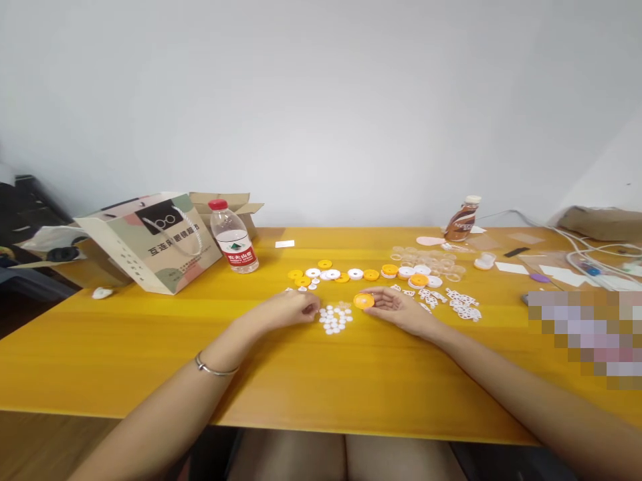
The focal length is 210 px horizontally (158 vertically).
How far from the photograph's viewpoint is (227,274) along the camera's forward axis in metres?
0.502

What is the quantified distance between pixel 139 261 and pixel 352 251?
1.495 ft

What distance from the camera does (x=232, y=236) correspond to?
0.448m

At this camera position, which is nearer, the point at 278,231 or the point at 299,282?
the point at 299,282

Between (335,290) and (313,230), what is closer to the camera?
(335,290)

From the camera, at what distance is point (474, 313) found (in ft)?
1.180

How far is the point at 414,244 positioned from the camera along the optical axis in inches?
24.04

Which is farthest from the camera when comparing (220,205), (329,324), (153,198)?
(153,198)

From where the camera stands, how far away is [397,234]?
67.1 centimetres

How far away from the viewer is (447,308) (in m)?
0.372

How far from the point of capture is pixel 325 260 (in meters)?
0.526

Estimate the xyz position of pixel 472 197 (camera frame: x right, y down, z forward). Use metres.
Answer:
(0.375, -0.141, 0.517)

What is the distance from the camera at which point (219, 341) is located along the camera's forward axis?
0.902ft

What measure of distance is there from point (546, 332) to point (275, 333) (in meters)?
0.438

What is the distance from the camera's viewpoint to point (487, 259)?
1.521 feet

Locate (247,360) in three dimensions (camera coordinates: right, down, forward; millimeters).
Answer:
(-108, 236, 313)

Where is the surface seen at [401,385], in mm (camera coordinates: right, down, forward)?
(101, 241, 262)

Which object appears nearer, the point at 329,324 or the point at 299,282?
the point at 329,324

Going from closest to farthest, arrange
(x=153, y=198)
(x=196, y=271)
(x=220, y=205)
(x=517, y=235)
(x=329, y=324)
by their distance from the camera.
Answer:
1. (x=329, y=324)
2. (x=220, y=205)
3. (x=153, y=198)
4. (x=196, y=271)
5. (x=517, y=235)

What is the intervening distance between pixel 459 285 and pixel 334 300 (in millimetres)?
261

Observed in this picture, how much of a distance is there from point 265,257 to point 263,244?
0.081 m

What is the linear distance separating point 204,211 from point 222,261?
172mm

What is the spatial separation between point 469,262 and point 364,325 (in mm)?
344
